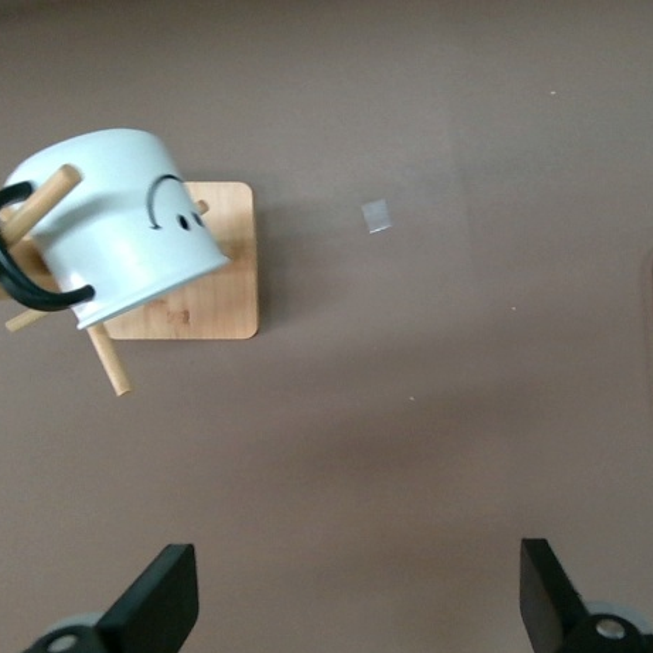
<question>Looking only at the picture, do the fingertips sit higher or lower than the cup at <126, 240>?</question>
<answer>lower</answer>
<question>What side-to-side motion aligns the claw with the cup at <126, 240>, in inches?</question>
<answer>5.1 in left</answer>
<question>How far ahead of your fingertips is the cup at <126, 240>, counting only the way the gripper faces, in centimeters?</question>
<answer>approx. 12.8 cm</answer>
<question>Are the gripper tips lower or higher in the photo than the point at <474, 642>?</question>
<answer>higher</answer>
